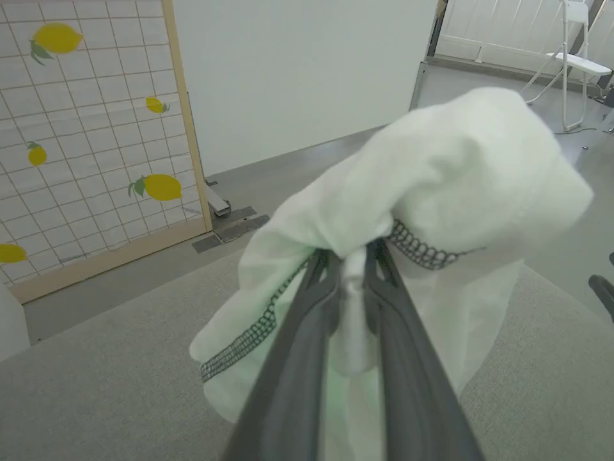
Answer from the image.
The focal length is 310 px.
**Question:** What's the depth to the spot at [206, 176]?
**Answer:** 1077 mm

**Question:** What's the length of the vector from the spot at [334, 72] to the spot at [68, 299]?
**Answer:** 1083 mm

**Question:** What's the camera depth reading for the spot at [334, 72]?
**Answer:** 1149 mm

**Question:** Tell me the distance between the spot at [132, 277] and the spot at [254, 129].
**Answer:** 591 mm

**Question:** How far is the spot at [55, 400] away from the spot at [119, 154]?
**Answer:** 548 mm

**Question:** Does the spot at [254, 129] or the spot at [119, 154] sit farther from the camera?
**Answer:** the spot at [254, 129]

